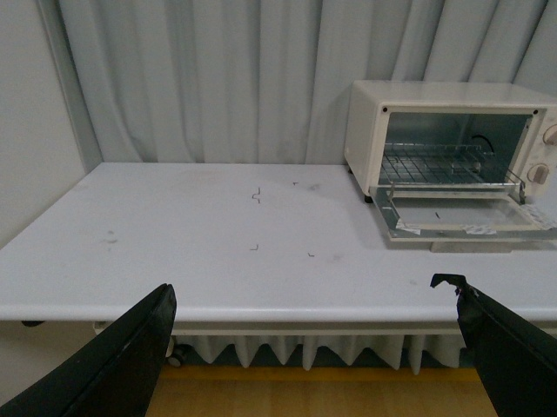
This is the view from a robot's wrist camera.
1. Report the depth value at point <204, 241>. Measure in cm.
Looks like 56.1 centimetres.
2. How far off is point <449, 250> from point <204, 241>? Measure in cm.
That's roughly 38.8 centimetres.
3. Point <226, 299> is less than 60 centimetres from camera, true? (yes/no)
Yes
